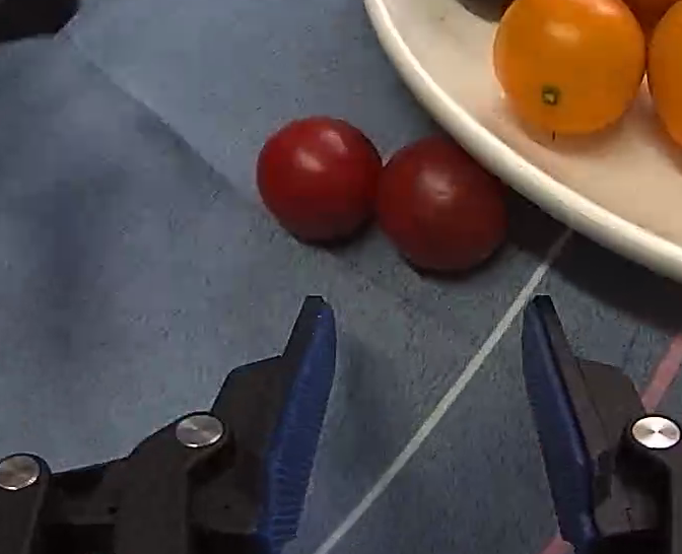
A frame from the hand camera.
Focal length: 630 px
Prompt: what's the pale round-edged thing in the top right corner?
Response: a white plate

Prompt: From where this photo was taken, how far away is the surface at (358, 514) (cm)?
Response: around 12.8 cm

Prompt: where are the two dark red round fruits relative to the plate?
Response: They're on the blue cloth, next to the plate.

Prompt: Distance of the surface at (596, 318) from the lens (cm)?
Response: around 13.6 cm

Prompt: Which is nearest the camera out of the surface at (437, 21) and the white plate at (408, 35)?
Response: the white plate at (408, 35)

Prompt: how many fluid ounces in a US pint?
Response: There are 16 US fluid ounces in a US pint.

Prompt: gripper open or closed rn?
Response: The gripper is open.

